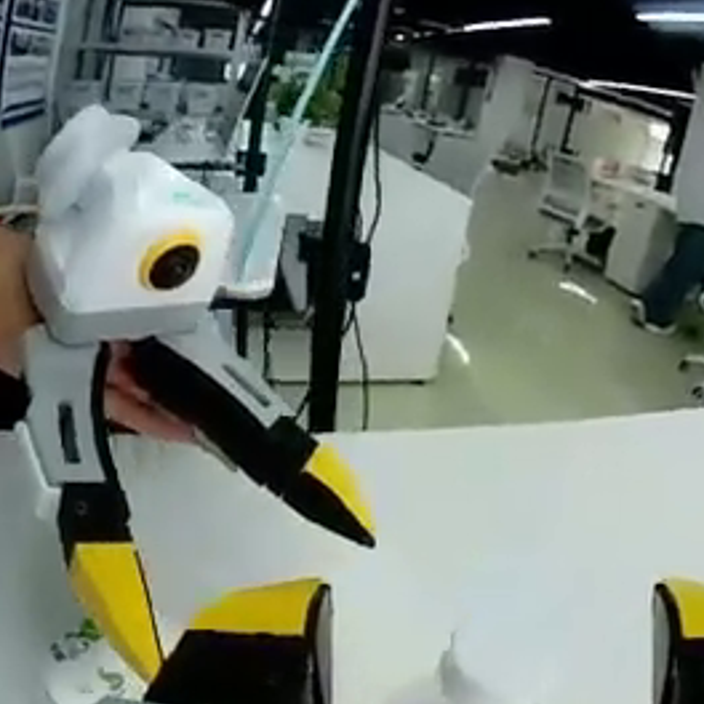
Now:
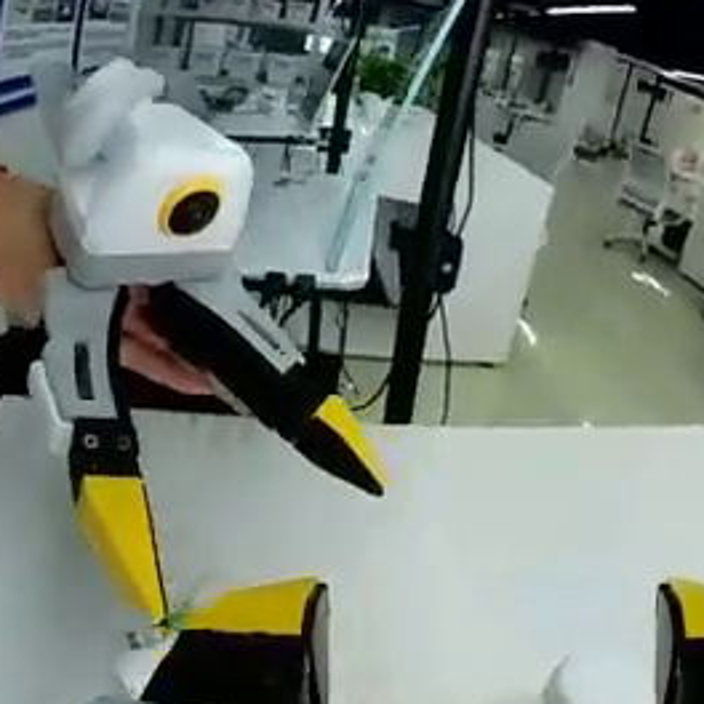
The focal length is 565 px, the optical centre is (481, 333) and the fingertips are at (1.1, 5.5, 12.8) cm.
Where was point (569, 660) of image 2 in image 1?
[464, 627]
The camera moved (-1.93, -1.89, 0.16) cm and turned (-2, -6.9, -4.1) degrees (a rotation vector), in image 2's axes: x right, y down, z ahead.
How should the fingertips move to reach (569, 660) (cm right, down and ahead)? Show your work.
Match in image 1: (464, 627)
Lens distortion: too large to triangulate
Estimated depth: about 15.0 cm
Right of the camera: about 2.7 cm
Down from the camera: about 10.0 cm
Offset = (right, down, depth) - fingertips = (2.7, 10.0, 15.0) - (1.1, 5.5, 12.8) = (1.6, 4.5, 2.2) cm
Between the fingers? no
